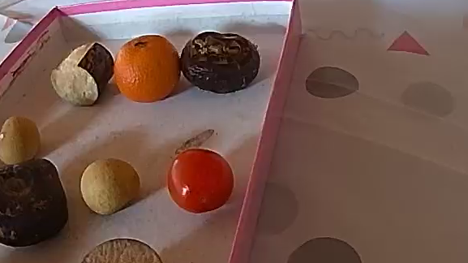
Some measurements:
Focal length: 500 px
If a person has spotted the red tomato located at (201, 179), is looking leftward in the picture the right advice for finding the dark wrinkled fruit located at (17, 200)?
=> Yes
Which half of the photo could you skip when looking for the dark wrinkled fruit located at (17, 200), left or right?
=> Right
